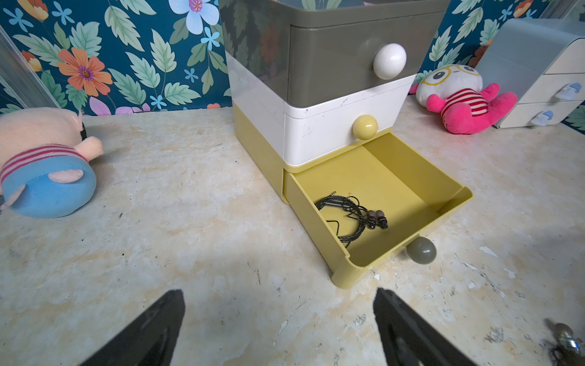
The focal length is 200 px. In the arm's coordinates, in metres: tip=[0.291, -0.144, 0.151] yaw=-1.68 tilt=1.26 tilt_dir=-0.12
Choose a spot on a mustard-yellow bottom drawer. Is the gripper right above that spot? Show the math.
Mustard-yellow bottom drawer: at (373, 171)
Where the gripper would land: (276, 353)
Offset right in the picture ≈ 0.161 m
Offset up in the picture ≈ 0.231 m
Picture right, in the arm's axes = (cos(yaw), sin(yaw)) = (cos(-1.68), sin(-1.68)) = (-0.109, -0.994)
Picture up, in the arm's axes = (-sin(yaw), cos(yaw)) = (0.994, -0.109)
Move = offset right × picture right + offset up × picture up = 0.161 × (-0.109, -0.994) + 0.231 × (0.994, -0.109) = (0.212, -0.185) m
Target = tip + move = (0.291, -0.144) + (0.212, -0.185) = (0.503, -0.329) m
Length of the move = √(0.212² + (-0.185)²) = 0.281 m
Lined up (within 0.02 m)? 0.281 ≥ 0.02, so no
